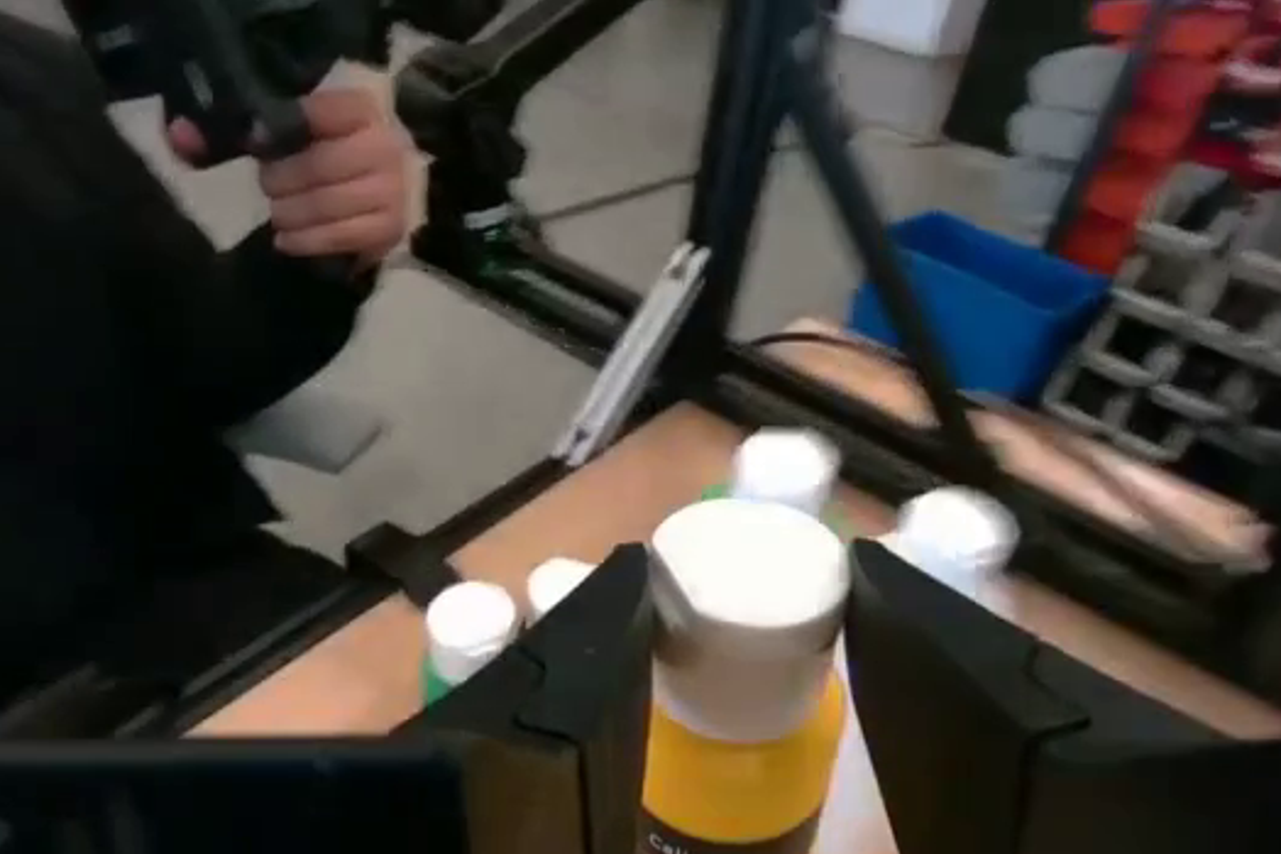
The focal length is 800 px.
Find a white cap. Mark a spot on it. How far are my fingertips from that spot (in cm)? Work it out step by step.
Where the fingertips would meet: pixel (743, 576), depth ~ 10.9 cm
White cap: pixel (470, 617), depth ~ 24.8 cm
Forward = object depth - fingertip depth = 24.8 - 10.9 = 13.9 cm
Right of the fingertips ~ -7.1 cm
Down from the fingertips ~ 3.7 cm
Straight-line distance = sqrt(forward**2 + right**2 + down**2) = sqrt(13.9**2 + (-7.1)**2 + 3.7**2) = 16.0 cm
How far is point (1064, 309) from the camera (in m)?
1.856
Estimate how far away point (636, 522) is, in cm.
44.0
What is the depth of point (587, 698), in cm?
6.4
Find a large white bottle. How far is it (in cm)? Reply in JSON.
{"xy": [952, 537], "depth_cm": 21.9}
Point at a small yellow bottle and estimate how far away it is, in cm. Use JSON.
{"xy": [746, 556], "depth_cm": 10.3}
